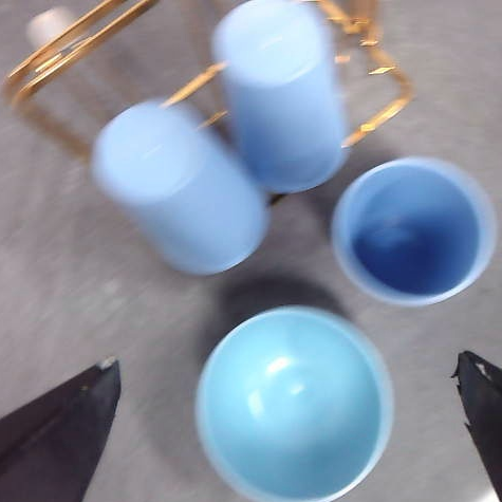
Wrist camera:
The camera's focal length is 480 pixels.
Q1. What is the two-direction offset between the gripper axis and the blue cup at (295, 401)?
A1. right by 0.3cm; down by 15.0cm

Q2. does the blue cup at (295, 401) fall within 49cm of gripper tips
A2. yes

